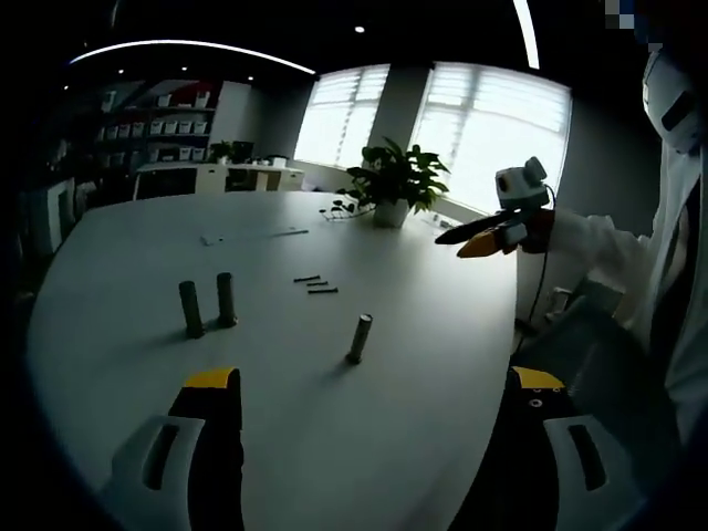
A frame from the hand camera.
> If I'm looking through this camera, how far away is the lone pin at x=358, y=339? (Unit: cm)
24.2 centimeters
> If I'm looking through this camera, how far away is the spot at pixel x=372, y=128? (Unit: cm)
275.6 centimeters
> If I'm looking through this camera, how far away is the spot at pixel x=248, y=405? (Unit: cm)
16.7 centimeters
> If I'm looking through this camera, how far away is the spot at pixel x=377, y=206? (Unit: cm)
93.5 centimeters
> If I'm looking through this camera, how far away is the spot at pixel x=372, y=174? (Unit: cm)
84.9 centimeters
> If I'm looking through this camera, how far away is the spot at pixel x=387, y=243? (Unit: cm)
72.8 centimeters
